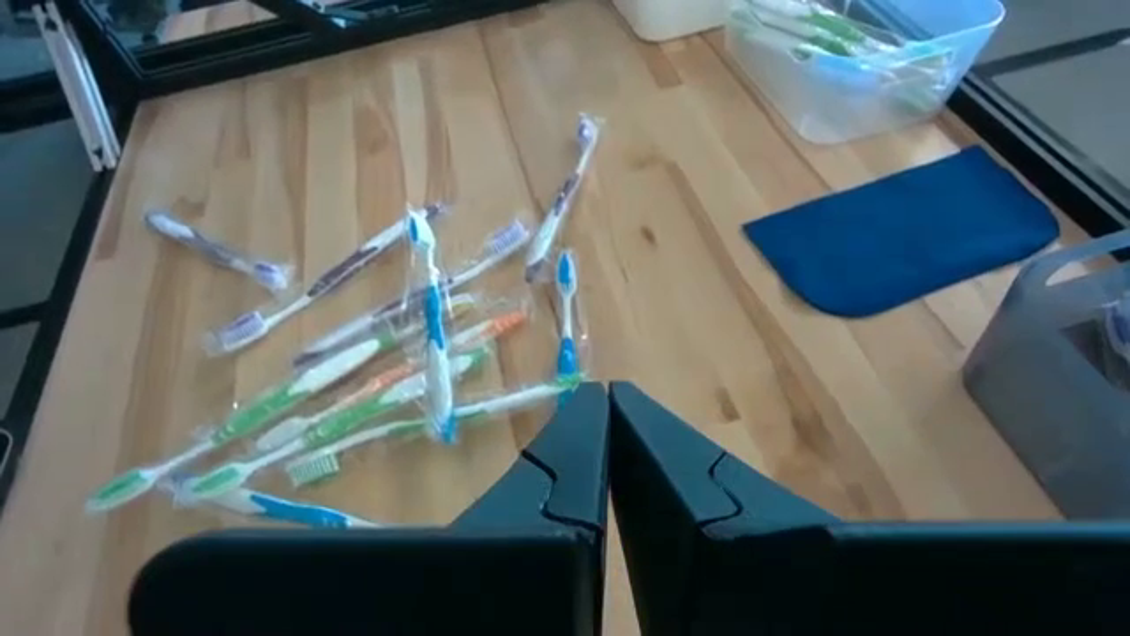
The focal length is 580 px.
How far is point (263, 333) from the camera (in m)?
0.406
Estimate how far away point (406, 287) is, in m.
0.417
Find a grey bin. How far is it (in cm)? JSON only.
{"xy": [1046, 371], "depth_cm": 27.2}
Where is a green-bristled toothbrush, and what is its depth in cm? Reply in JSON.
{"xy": [350, 417], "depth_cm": 35.0}
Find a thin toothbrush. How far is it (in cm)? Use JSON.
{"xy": [288, 394], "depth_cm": 35.3}
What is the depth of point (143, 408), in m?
0.381
